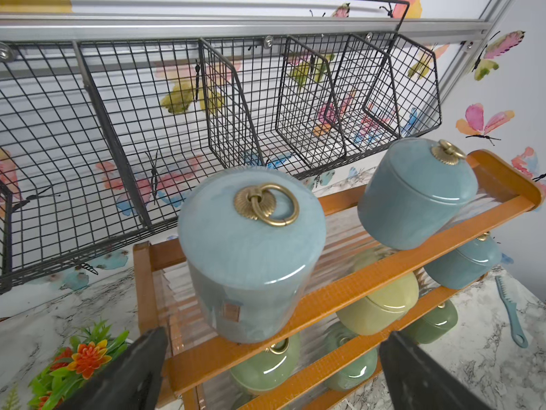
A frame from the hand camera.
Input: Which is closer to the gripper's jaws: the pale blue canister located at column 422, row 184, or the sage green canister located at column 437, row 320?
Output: The pale blue canister
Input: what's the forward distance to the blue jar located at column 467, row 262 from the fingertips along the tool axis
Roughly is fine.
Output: Approximately 20 centimeters
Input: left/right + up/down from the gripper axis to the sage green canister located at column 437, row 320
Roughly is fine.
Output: Right: 29 centimeters; down: 25 centimeters
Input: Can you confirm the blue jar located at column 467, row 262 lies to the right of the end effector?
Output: Yes
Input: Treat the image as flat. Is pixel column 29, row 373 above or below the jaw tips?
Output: Below
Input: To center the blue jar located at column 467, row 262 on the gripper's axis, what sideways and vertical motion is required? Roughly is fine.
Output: Right: 28 centimeters; down: 12 centimeters
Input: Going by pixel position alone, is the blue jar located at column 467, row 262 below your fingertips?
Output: No
